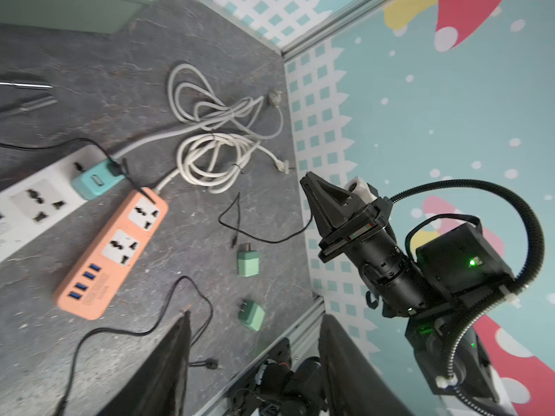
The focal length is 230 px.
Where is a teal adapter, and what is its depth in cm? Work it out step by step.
Pixel: (95, 182)
Opposite edges: (78, 192), (119, 167)
Span in the image = sqrt((119 - 78)^2 + (192 - 167)^2) = 48 px
Physical span: about 5.1 cm
Distance = focal length * physical span / span in the image = 230 * 5.1 / 48 = 24.4 cm
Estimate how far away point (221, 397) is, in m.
0.418
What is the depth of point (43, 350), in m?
0.253
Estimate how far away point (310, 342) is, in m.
0.655
